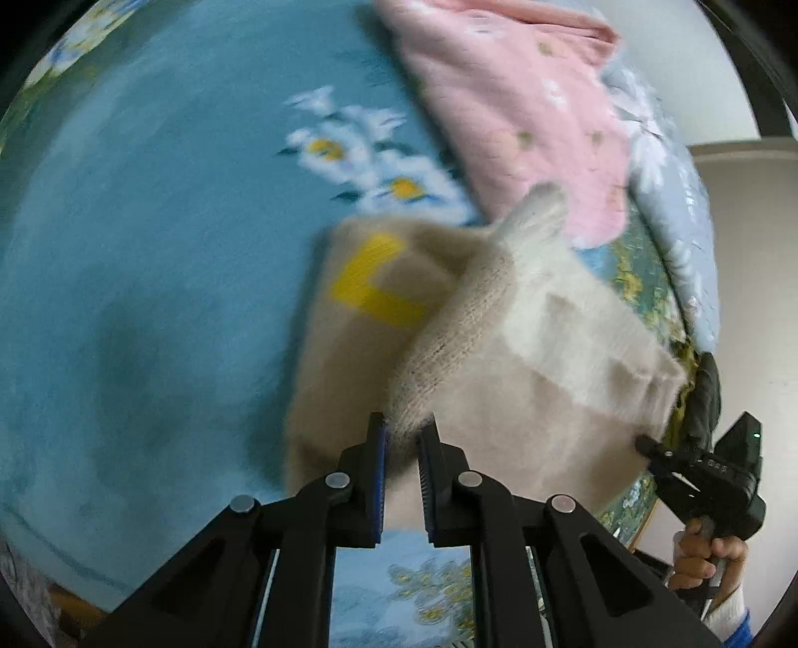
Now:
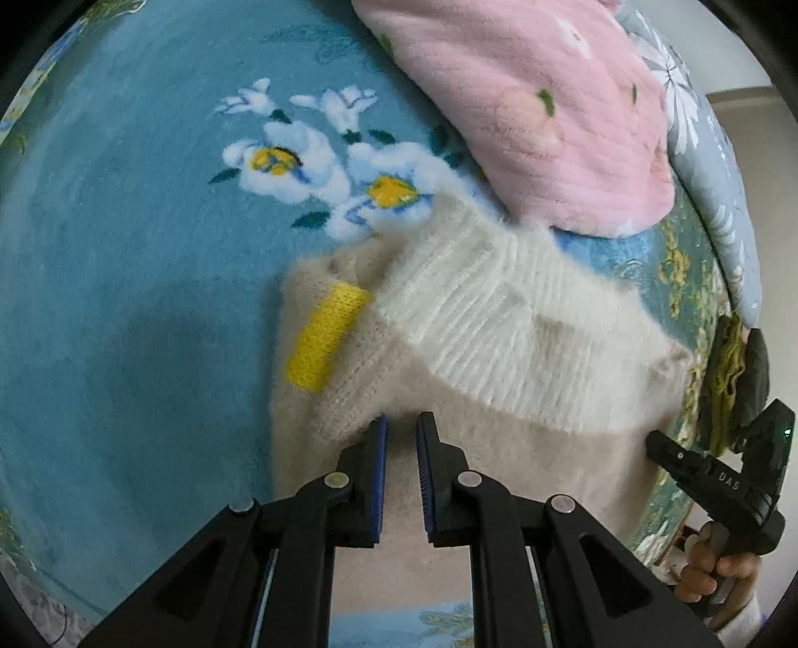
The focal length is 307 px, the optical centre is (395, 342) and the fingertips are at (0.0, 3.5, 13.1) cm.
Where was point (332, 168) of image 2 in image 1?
[366, 164]
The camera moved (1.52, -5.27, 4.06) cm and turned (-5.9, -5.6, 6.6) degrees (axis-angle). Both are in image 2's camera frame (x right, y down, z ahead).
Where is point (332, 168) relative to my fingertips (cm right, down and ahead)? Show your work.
Same point in image 1: (366, 164)
Lens distortion: too large to triangulate
Depth by eye ≈ 14.0 cm
Right of the camera ≈ -3.3 cm
Down from the camera ≈ -9.1 cm
From the fingertips = (right, down, depth) - fingertips = (-3.3, -9.1, 14.0) - (0.0, 3.5, 13.1) = (-3.3, -12.6, 0.9) cm
Between the fingers? no
